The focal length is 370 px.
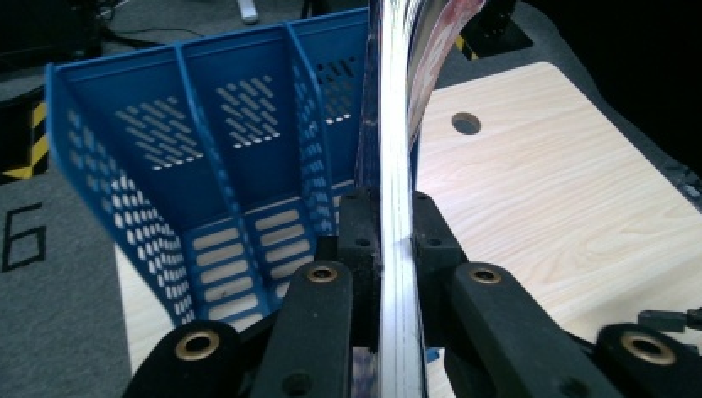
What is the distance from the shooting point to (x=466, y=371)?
2.73 inches

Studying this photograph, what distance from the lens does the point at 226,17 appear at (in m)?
1.776

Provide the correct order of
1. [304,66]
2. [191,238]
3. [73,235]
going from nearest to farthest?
[304,66], [191,238], [73,235]

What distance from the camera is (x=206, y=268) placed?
462 mm

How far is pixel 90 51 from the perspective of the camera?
1.534 metres

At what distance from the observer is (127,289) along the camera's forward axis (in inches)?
17.52

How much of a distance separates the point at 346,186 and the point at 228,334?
18.65 inches

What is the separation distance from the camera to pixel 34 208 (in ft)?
3.867

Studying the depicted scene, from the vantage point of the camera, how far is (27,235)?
3.710ft

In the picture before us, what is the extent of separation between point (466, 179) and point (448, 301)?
0.506 meters

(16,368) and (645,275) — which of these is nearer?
(645,275)

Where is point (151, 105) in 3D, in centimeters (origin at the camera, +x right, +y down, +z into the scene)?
(-16.9, -7.9, 30.8)

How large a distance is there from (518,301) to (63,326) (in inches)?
51.09

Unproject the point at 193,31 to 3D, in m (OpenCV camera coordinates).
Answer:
(-0.738, -0.786, 1.710)

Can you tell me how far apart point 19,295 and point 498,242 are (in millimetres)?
1289

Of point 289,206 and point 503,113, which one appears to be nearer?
point 289,206

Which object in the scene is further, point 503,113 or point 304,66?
point 503,113

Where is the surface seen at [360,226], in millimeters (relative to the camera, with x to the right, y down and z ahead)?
(2, 7, 90)

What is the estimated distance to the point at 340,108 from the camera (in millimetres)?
403

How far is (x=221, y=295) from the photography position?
448 mm

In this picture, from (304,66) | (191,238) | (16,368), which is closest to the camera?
(304,66)

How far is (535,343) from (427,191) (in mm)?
496

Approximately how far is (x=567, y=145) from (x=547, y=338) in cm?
64.9
